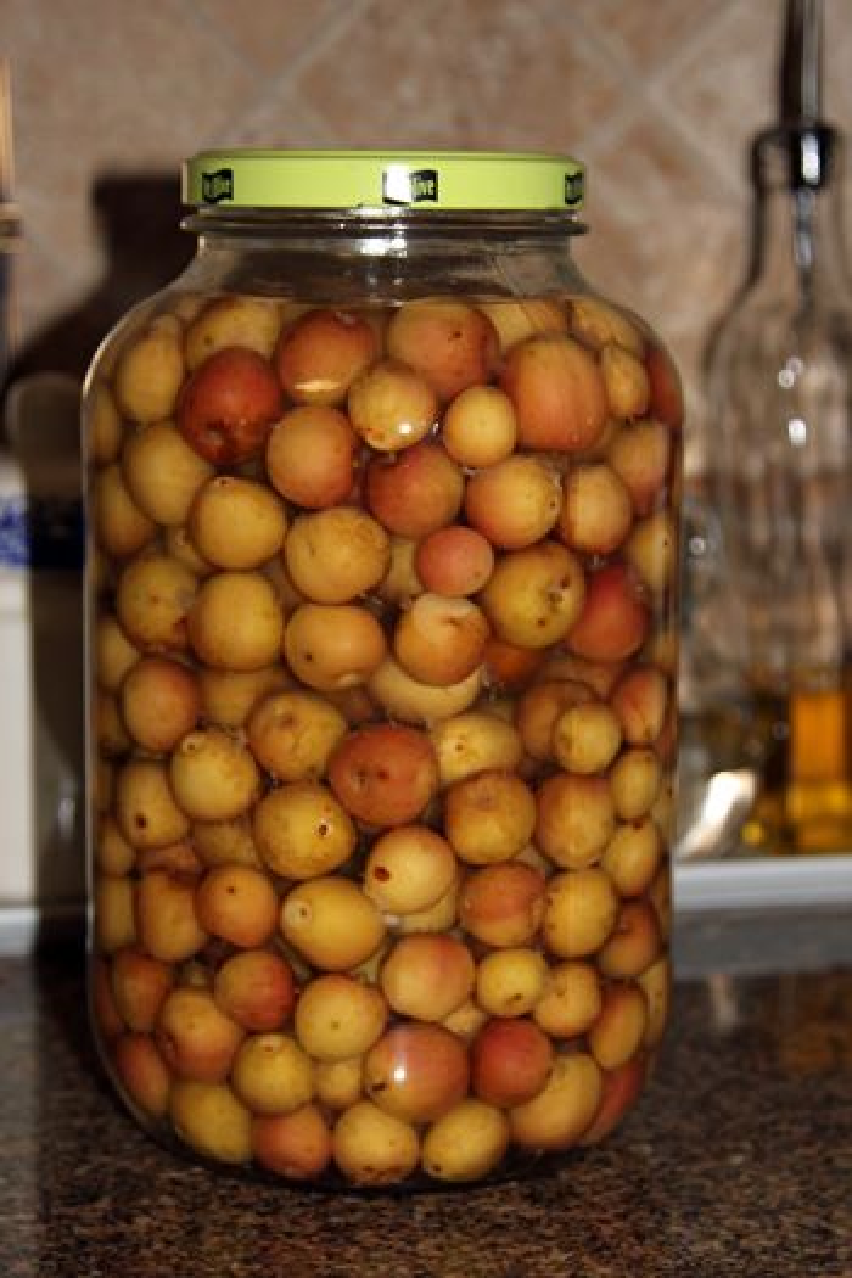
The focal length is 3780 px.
Prompt: From the camera, how far is the red blushed apple seen at 230,405?
Response: It's 0.980 m away.

Prompt: Estimate how far from the lens the large glass jar seen at 378,677 is.
Response: The depth is 0.980 m.

Prompt: camera to the glass jar lid seen at 383,178 distance pls
Response: That's 0.962 m.

Prompt: is pixel 412,446 closer than 0.7 m to the camera
Response: No

Prompt: Distance from the crab apple seen at 556,393 to the glass jar lid seen at 383,178?
Response: Somewhere around 0.073 m.

Prompt: The red blushed apple seen at 230,405 from the large glass jar seen at 378,677, distance?
Response: approx 0.080 m

Prompt: Tell me the distance from the camera to the crab apple seen at 556,393.
Response: 0.984 m from the camera.

Prompt: How far away from the viewer does pixel 157,945 sit?
Response: 1.019 m from the camera.

